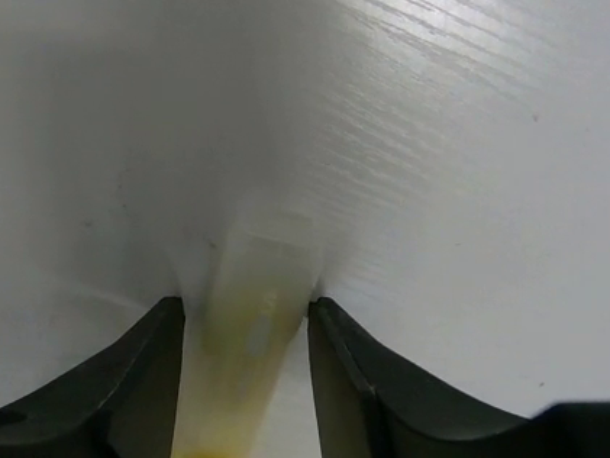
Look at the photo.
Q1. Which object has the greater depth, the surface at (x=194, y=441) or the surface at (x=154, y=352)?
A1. surface at (x=194, y=441)

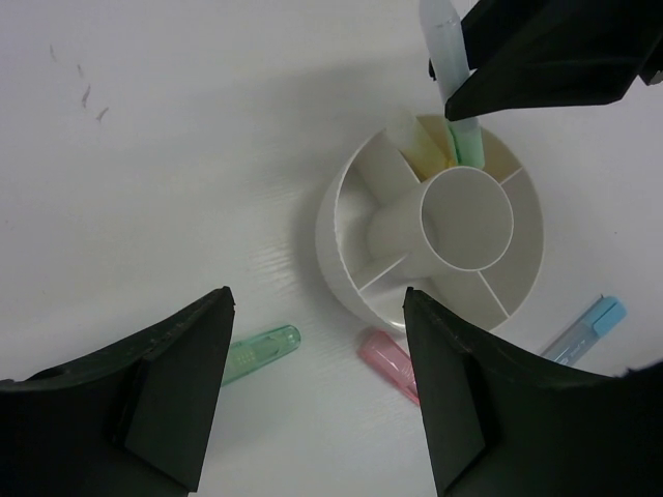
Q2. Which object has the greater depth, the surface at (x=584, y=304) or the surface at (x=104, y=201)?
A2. surface at (x=584, y=304)

